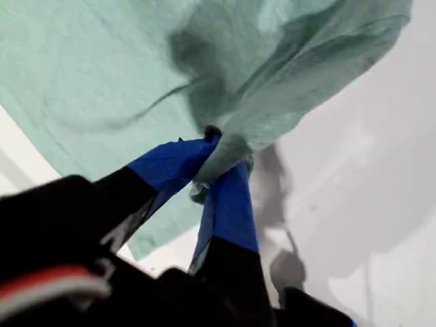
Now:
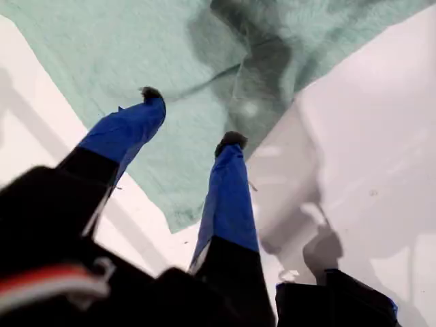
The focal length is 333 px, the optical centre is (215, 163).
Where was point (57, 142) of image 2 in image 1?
[18, 174]
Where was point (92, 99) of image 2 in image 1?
[47, 131]
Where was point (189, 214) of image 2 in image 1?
[150, 240]
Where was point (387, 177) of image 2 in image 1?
[331, 195]
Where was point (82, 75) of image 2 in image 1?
[35, 108]
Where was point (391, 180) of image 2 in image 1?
[336, 198]
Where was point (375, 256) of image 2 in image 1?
[333, 275]
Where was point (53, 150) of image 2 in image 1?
[15, 182]
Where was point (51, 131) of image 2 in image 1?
[11, 164]
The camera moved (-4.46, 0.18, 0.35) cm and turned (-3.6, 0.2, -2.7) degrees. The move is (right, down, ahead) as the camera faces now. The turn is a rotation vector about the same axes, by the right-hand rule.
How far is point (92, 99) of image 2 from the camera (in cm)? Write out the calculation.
Match in image 1: (47, 131)
Lens distortion: small
With the camera's turn undone = (47, 131) rotated by (3.6, -0.2, 2.7) degrees = (46, 102)
Parallax in x = 46 - 92 = -46 px
Pixels from centre = 46 - 215 = -169 px
Depth = (focal length · move right - pixels from centre · move ahead) / parallax = (333 · (-4.46) - (-169) · 0.35) / (-46) = (-1485.18 - (-59.15)) / (-46) = -1426.03 / (-46) = 31.0 cm
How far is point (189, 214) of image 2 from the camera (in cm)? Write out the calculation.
Match in image 1: (150, 240)
Lens distortion: small
With the camera's turn undone = (150, 240) rotated by (3.6, -0.2, 2.7) degrees = (147, 215)
Parallax in x = 147 - 189 = -42 px
Pixels from centre = 147 - 215 = -68 px
Depth = (focal length · move right - pixels from centre · move ahead) / parallax = (333 · (-4.46) - (-68) · 0.35) / (-42) = (-1485.18 - (-23.8)) / (-42) = -1461.38 / (-42) = 34.8 cm
